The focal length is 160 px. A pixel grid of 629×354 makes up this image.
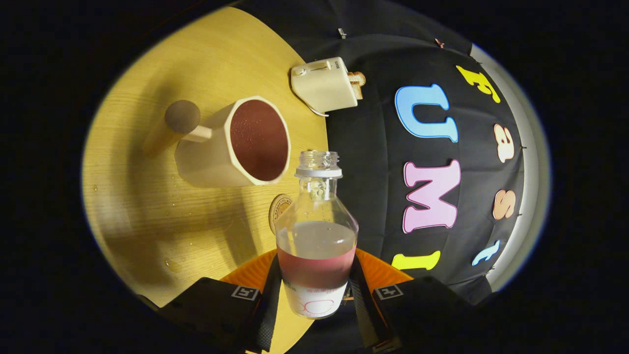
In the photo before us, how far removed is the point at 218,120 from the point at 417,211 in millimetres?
747

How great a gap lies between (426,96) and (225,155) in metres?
0.82

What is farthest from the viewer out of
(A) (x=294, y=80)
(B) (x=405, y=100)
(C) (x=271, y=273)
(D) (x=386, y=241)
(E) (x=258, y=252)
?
(D) (x=386, y=241)

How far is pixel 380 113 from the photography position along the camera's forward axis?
59.5 cm

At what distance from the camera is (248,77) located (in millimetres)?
231

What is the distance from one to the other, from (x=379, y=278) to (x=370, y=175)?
0.60m

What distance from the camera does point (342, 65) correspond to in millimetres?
300

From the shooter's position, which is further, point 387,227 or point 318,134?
point 387,227

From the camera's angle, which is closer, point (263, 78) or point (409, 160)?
point (263, 78)

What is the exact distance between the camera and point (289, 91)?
0.37 meters

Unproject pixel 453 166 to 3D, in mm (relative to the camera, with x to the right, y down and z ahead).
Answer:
(591, -86, 525)

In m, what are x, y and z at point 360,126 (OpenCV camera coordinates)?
(0.174, -0.276, 0.630)

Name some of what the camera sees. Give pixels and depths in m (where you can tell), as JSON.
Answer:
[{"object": "desk", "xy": [147, 221]}, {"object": "bottle", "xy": [317, 236], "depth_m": 0.093}]

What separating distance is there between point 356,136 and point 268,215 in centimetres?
55.2

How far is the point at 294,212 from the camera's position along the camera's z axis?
0.10m

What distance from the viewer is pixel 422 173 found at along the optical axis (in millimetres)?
578

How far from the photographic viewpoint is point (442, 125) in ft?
1.68

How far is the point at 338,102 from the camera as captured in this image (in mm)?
433
